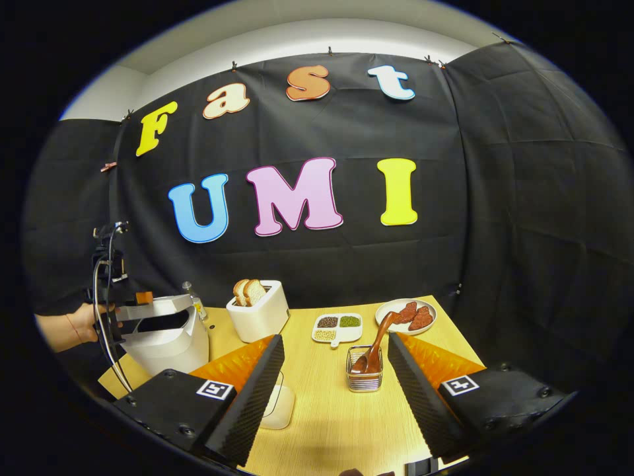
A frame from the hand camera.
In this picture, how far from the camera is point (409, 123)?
around 69.3 centimeters

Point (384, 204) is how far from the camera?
around 77.6 centimeters

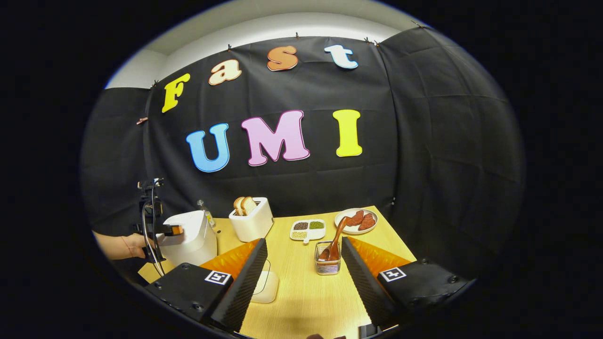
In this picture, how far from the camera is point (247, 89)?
around 71.0 centimeters

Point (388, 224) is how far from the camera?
around 54.3 centimeters

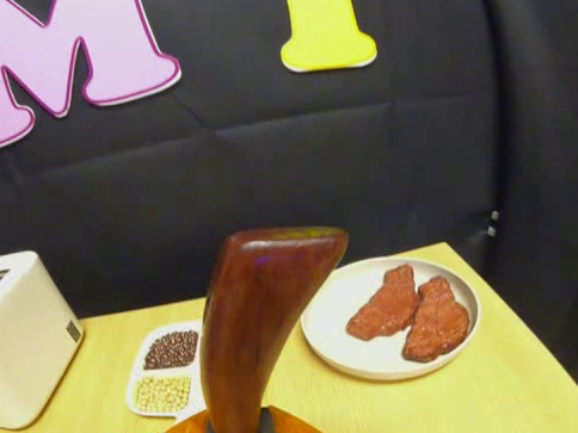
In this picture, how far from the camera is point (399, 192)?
around 65.2 centimeters

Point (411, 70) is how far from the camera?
around 56.8 centimeters

